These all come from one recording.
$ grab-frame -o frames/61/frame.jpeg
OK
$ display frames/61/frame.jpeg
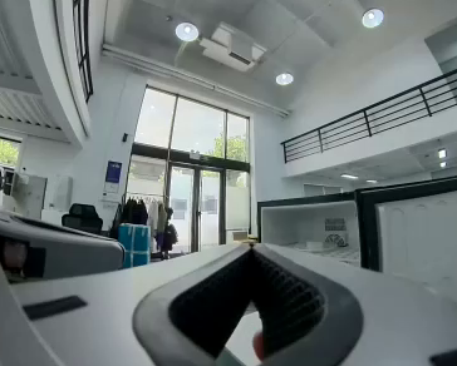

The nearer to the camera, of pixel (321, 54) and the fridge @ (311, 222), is the fridge @ (311, 222).
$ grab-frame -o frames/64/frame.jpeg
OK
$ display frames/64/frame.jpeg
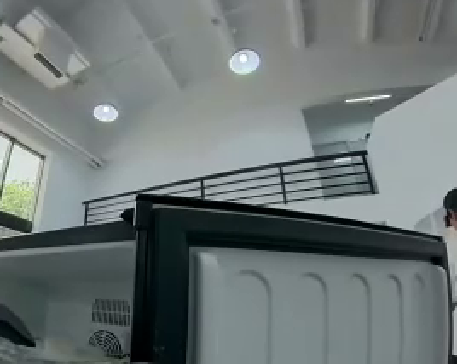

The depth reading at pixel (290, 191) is 4.4 metres.
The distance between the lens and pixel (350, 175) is 4.4 metres.
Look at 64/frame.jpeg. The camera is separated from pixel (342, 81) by 4.9 metres.
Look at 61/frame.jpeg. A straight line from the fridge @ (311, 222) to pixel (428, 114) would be 4.1 metres long.
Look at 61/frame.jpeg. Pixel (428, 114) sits 2.3 metres from the camera.
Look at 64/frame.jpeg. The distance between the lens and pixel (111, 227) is 0.2 metres.
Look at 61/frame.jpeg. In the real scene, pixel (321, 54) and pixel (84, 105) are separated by 5.7 metres, point to point.
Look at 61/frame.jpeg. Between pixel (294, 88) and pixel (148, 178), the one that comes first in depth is pixel (148, 178).
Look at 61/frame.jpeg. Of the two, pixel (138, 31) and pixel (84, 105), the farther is pixel (138, 31).
